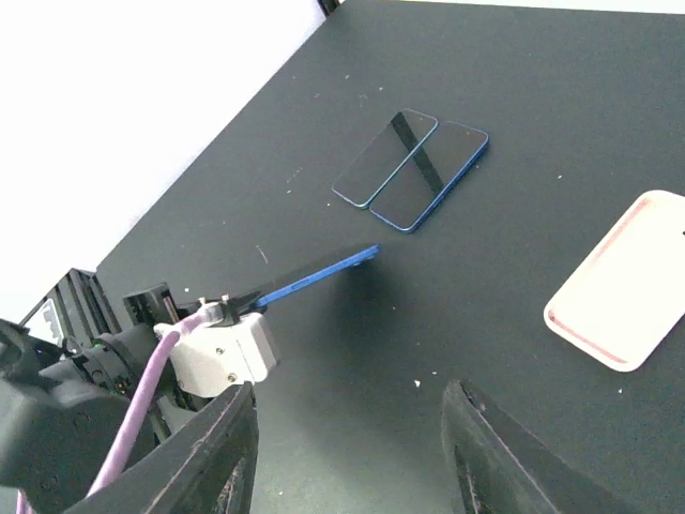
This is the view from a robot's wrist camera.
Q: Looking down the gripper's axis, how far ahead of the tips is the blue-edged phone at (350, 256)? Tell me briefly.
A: 36.5 cm ahead.
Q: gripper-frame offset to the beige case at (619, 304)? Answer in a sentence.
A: Go 21.5 cm to the right, 10.4 cm down and 21.1 cm forward.
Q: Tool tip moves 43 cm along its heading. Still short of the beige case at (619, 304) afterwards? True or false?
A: False.
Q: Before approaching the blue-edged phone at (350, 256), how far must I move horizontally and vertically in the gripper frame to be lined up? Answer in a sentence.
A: It's 0.4 cm to the right and 13.8 cm down in the gripper's frame.
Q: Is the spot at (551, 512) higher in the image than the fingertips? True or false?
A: False.
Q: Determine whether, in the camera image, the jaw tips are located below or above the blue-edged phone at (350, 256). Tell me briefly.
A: In the camera image, the jaw tips are below the blue-edged phone at (350, 256).
